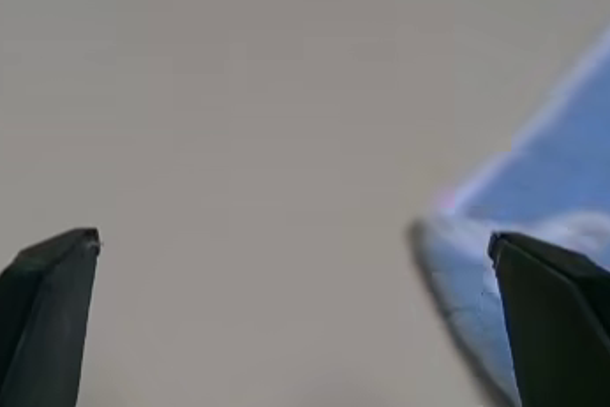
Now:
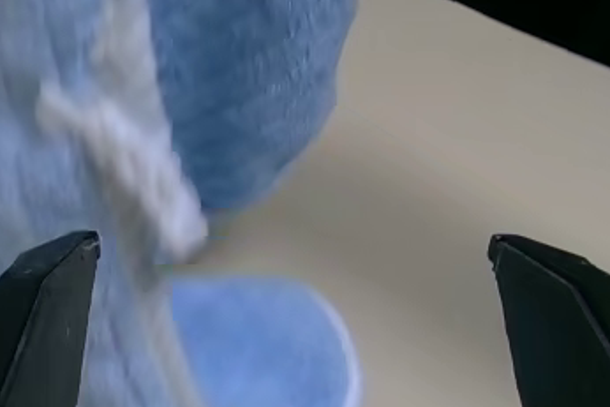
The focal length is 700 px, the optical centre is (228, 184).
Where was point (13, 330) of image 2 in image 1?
on the gripper
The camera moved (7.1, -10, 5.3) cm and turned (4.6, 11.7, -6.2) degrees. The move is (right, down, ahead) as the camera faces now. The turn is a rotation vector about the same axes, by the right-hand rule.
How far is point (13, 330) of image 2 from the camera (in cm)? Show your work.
Match in image 1: it moves with the camera, so can't triangulate
Depth ~ 8.4 cm
